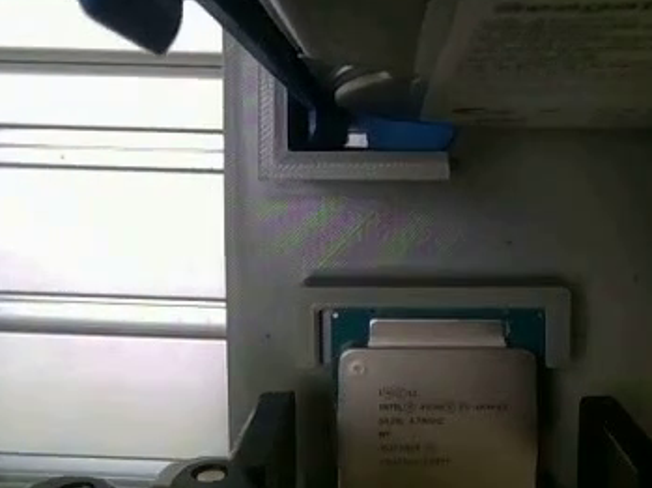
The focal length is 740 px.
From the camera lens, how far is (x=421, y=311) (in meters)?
0.156

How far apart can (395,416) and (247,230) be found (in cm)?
5.2

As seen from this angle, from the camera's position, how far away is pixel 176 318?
0.587 ft

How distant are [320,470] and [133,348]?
0.053 meters

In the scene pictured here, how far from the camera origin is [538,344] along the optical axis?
0.154m

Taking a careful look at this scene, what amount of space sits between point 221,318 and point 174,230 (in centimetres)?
2.3

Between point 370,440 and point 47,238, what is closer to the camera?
point 370,440

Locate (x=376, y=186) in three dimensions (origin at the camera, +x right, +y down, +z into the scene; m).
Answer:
(0.011, -0.013, 0.162)

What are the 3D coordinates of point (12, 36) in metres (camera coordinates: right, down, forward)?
(-0.073, -0.049, 0.174)

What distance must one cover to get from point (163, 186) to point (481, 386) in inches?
3.36

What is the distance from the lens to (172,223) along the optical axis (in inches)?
6.92

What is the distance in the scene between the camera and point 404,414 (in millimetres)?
154

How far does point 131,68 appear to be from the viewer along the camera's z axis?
172 millimetres

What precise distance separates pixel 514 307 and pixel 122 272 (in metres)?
0.092

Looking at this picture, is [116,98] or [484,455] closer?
[484,455]

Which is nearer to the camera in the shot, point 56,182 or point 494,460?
point 494,460

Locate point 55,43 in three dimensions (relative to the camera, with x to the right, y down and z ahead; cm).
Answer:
(-6.3, -4.7, 17.3)

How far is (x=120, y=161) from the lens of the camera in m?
0.176

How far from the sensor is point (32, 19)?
6.82 inches

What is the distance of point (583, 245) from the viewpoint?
0.525ft

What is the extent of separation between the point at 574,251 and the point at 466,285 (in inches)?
0.99
